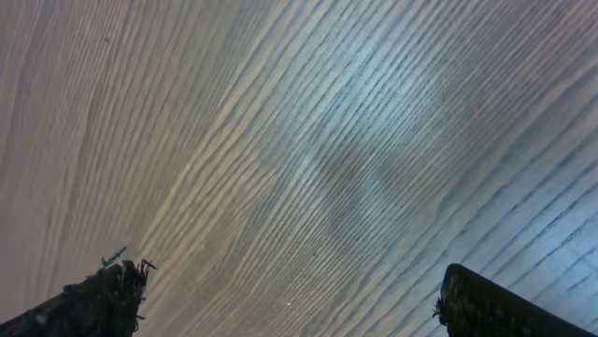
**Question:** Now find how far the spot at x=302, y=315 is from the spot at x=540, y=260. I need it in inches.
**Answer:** 6.6 in.

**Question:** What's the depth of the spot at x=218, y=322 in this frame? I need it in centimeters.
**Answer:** 28.1 cm.

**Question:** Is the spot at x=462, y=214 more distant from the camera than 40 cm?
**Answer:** No.

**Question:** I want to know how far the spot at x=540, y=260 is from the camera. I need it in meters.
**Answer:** 0.177 m.

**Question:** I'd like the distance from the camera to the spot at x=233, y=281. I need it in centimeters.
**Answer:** 26.5 cm.

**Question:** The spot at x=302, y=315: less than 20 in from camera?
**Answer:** Yes.

